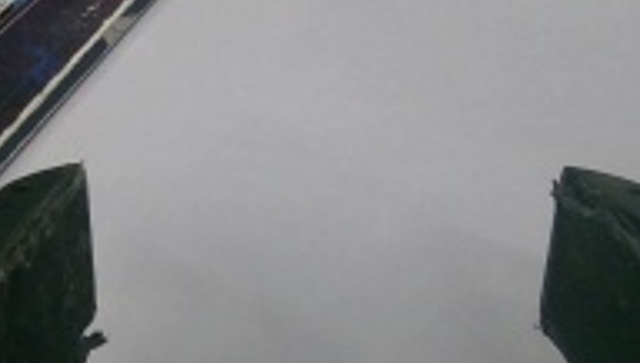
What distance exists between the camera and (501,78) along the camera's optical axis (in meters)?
0.175

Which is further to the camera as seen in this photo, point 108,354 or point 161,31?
point 161,31

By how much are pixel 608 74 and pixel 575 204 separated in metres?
0.091

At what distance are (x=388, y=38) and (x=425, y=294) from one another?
75mm

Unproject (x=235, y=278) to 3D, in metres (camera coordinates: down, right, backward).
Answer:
(0.019, -0.017, -0.142)

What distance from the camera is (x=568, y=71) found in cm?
17.6

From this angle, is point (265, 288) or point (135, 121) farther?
point (135, 121)

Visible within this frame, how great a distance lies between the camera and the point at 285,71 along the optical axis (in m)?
0.180

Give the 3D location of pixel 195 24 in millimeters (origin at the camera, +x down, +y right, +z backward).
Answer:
(-42, -34, -192)

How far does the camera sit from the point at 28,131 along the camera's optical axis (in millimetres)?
166

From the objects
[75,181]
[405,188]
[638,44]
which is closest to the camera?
[75,181]

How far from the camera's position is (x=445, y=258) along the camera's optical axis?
0.472 ft

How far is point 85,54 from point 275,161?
0.192 feet

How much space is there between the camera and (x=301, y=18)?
193 millimetres

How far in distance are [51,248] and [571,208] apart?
0.214 ft

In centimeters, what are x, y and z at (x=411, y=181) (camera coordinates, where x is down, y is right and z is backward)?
(0.0, 1.9, -15.6)

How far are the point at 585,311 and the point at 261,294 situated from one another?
64 mm

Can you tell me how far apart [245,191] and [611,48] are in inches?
3.77

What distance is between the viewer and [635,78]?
17.4 centimetres

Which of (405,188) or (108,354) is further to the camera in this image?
(405,188)

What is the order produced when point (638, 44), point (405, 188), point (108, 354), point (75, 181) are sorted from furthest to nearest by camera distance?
point (638, 44) → point (405, 188) → point (108, 354) → point (75, 181)

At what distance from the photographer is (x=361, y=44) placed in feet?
0.606

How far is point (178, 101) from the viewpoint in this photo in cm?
17.4
